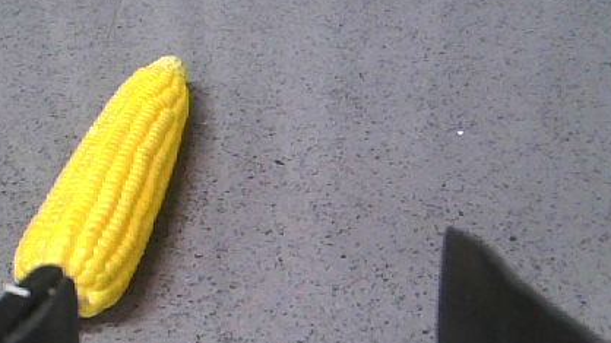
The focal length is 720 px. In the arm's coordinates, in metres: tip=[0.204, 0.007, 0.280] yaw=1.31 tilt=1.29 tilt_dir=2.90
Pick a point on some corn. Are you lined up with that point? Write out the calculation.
Corn: at (92, 225)
Going straight down, the gripper lands: below the picture
Offset right in the picture ≈ -0.080 m
Offset up in the picture ≈ 0.141 m
Picture right, in the arm's axes = (cos(yaw), sin(yaw)) = (cos(1.31), sin(1.31)) = (0.258, 0.966)
Picture up, in the arm's axes = (-sin(yaw), cos(yaw)) = (-0.966, 0.258)
Move = offset right × picture right + offset up × picture up = -0.080 × (0.258, 0.966) + 0.141 × (-0.966, 0.258) = (-0.157, -0.041) m
Goal = tip + move = (0.204, 0.007) + (-0.157, -0.041) = (0.047, -0.034) m
Length of the move = √((-0.157)² + (-0.041)²) = 0.162 m
Lined up (within 0.02 m)? 0.162 ≥ 0.02, so no
